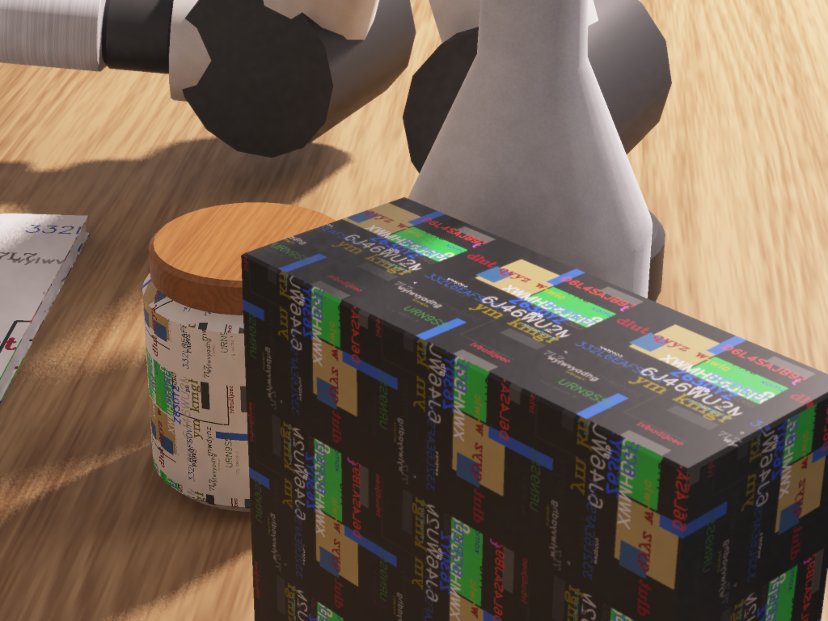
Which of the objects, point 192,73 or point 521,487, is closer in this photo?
point 521,487

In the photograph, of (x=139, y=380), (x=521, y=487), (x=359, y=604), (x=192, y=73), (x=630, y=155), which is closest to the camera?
(x=521, y=487)

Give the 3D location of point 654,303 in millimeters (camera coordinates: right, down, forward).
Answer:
(58, -2, 446)

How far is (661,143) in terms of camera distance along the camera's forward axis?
1136 millimetres

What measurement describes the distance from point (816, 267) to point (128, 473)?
1.303 feet

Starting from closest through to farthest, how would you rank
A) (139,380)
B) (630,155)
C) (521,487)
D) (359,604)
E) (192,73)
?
(521,487) → (359,604) → (139,380) → (192,73) → (630,155)

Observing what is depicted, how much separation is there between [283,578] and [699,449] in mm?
160

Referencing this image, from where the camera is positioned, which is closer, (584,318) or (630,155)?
(584,318)

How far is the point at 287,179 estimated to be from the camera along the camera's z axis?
1078 mm

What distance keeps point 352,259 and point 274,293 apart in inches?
0.85

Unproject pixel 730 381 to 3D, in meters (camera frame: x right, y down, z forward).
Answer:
(0.071, 0.016, 0.410)

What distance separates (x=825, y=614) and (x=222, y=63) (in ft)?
1.626

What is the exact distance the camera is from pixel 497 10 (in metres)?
0.515

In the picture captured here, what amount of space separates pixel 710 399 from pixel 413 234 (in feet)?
0.362

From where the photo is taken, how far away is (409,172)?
1.089 metres

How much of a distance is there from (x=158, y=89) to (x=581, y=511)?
0.863 m

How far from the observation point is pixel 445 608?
1.483 ft

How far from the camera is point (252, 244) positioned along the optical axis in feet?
2.412

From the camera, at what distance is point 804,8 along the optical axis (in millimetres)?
1398

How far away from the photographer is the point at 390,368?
439 millimetres

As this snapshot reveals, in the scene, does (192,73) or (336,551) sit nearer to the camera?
(336,551)

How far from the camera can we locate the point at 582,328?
0.434 m

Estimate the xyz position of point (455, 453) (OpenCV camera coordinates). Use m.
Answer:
(0.010, 0.033, 0.430)
